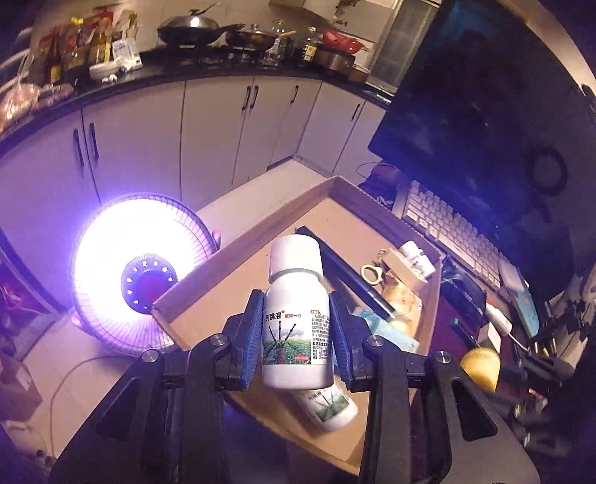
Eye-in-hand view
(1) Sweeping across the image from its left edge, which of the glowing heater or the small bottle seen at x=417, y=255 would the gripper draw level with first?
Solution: the glowing heater
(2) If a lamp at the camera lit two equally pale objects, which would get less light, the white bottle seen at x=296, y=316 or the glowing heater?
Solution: the glowing heater
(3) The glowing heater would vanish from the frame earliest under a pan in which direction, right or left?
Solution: right
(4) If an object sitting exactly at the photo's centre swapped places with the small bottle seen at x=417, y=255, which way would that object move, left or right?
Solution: right
